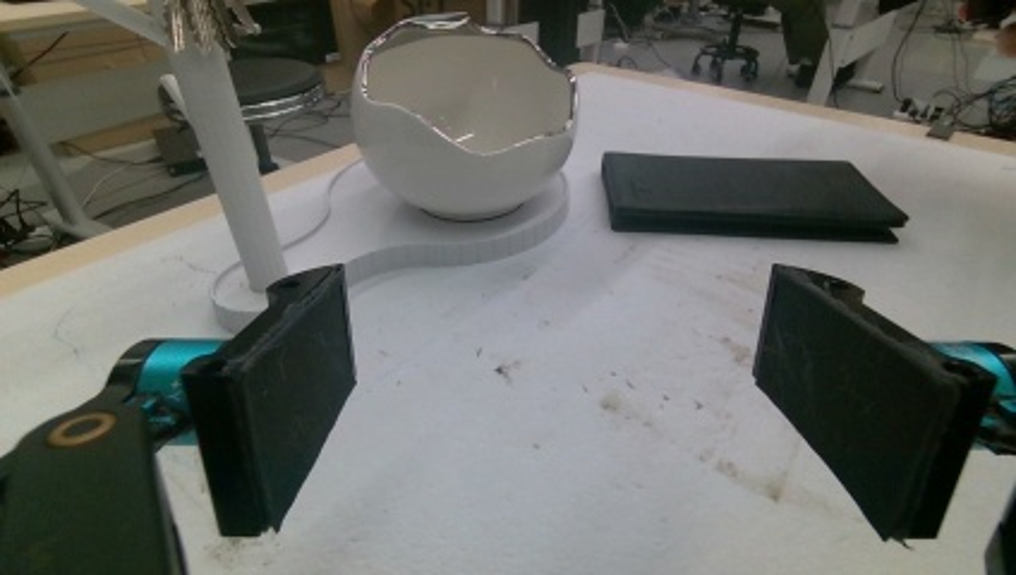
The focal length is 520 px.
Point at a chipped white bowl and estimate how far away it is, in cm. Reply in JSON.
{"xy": [463, 97], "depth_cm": 35.5}
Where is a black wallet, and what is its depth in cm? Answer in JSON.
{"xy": [674, 195], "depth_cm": 34.7}
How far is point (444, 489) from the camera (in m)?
0.192
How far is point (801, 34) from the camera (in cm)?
273.0
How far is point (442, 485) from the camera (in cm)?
19.4
